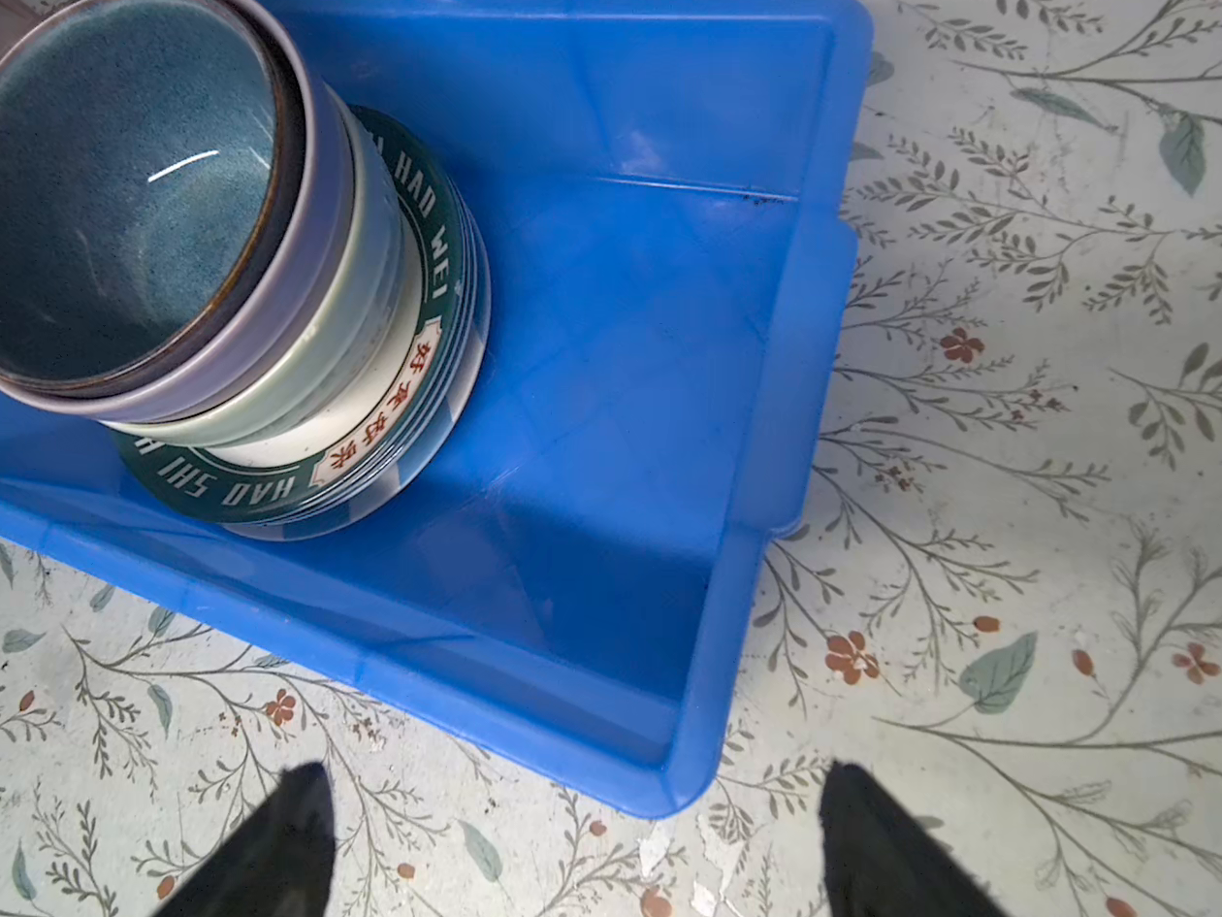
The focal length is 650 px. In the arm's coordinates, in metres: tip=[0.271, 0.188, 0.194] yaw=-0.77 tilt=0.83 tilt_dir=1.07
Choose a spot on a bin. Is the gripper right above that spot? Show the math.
Bin: pixel (592, 425)
Going straight down, the gripper lands at: (664, 736)
Error right in the image ≈ -0.041 m
Error up in the image ≈ 0.114 m
Image right, in the arm's axes = (cos(yaw), sin(yaw)) = (cos(-0.77), sin(-0.77)) = (0.718, -0.696)
Image up, in the arm's axes = (-sin(yaw), cos(yaw)) = (0.696, 0.718)
Move = error right × image right + error up × image up = -0.041 × (0.718, -0.696) + 0.114 × (0.696, 0.718) = (0.050, 0.110) m
New position = tip + move = (0.271, 0.188) + (0.050, 0.110) = (0.321, 0.298) m
Length of the move = √(0.050² + 0.110²) = 0.121 m
Lined up (within 0.02 m)? 0.121 ≥ 0.02, so no
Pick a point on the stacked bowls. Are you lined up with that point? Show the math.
Stacked bowls: pixel (107, 184)
Going straight down, the gripper lands at: (664, 736)
Error right in the image ≈ -0.223 m
Error up in the image ≈ 0.199 m
Image right, in the arm's axes = (cos(yaw), sin(yaw)) = (cos(-0.77), sin(-0.77)) = (0.718, -0.696)
Image up, in the arm's axes = (-sin(yaw), cos(yaw)) = (0.696, 0.718)
Move = error right × image right + error up × image up = -0.223 × (0.718, -0.696) + 0.199 × (0.696, 0.718) = (-0.022, 0.298) m
New position = tip + move = (0.271, 0.188) + (-0.022, 0.298) = (0.249, 0.486) m
Length of the move = √((-0.022)² + 0.298²) = 0.299 m
Lined up (within 0.02 m)? 0.299 ≥ 0.02, so no
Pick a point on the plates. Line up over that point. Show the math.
Plates: pixel (434, 265)
Going straight down, the gripper lands at: (664, 736)
Error right in the image ≈ -0.105 m
Error up in the image ≈ 0.180 m
Image right, in the arm's axes = (cos(yaw), sin(yaw)) = (cos(-0.77), sin(-0.77)) = (0.718, -0.696)
Image up, in the arm's axes = (-sin(yaw), cos(yaw)) = (0.696, 0.718)
Move = error right × image right + error up × image up = -0.105 × (0.718, -0.696) + 0.180 × (0.696, 0.718) = (0.050, 0.202) m
New position = tip + move = (0.271, 0.188) + (0.050, 0.202) = (0.321, 0.390) m
Length of the move = √(0.050² + 0.202²) = 0.208 m
Already lined up (within 0.02 m)? 0.208 ≥ 0.02, so no
